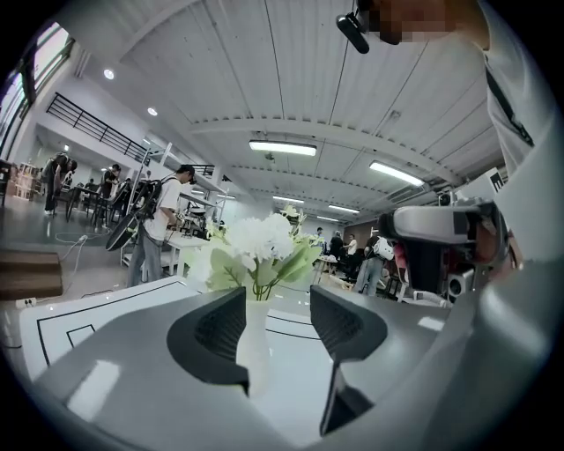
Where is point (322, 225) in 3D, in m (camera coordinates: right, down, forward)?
(1.612, 0.097, 4.764)

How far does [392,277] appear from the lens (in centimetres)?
267.3

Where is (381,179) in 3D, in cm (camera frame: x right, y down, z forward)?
(259.2, -112.6, 281.0)

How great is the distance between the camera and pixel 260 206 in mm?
4849

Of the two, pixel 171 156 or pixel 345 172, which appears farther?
pixel 345 172

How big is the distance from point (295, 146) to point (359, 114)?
1109 mm

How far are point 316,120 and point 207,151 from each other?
8.851ft

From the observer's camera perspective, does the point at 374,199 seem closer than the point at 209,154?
No

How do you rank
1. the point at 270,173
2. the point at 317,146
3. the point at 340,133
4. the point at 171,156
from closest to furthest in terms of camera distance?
the point at 171,156 → the point at 340,133 → the point at 317,146 → the point at 270,173

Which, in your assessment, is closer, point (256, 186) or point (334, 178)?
point (334, 178)

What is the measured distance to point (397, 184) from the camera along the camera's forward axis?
273.7 centimetres

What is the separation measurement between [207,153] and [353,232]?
17.677 feet

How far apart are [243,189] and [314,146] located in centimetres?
335.6

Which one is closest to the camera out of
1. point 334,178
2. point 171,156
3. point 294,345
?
point 294,345

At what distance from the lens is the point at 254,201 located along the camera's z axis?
4.870 meters

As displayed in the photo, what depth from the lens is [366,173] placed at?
2792mm

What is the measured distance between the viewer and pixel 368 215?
4.486 metres

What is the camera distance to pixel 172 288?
432 millimetres

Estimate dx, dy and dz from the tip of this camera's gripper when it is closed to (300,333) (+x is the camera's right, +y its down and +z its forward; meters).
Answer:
(0.066, 0.321, 0.262)

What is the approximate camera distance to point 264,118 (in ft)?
6.322

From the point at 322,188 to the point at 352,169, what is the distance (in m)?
1.391

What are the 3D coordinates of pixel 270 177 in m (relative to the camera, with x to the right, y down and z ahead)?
(-0.305, -1.523, 4.259)

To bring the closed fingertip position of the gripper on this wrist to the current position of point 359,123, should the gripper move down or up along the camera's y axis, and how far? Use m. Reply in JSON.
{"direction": "up", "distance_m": 1.594}

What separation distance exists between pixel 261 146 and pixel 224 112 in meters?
0.936

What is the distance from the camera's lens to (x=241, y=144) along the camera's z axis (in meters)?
2.817

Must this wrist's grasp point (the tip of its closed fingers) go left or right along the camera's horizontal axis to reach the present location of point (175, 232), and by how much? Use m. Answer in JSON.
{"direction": "left", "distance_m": 1.705}

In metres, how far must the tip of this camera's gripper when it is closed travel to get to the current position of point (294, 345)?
0.381
